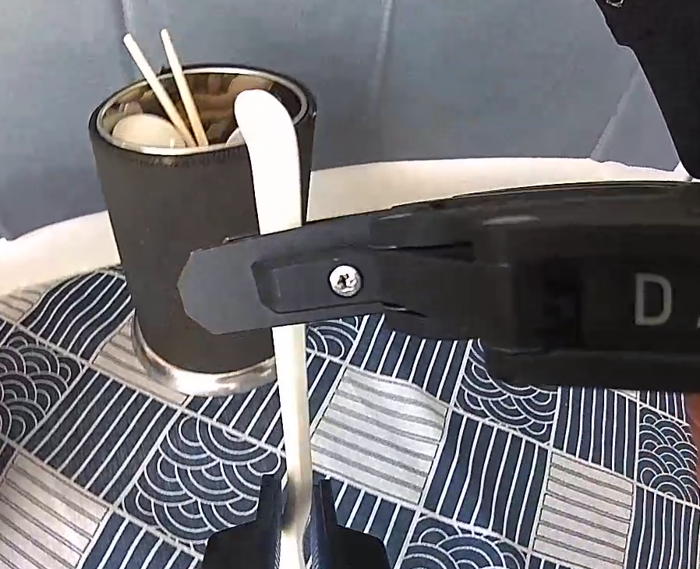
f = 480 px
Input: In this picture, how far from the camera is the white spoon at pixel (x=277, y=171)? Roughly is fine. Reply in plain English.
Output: It's roughly 94 millimeters from the lens.
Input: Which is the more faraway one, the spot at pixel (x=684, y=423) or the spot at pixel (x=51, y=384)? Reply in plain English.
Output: I think the spot at pixel (x=684, y=423).
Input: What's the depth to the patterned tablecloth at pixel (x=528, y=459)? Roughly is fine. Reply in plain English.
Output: Maybe 278 millimeters.
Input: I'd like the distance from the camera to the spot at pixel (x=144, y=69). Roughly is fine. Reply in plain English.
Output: Its depth is about 222 millimeters.
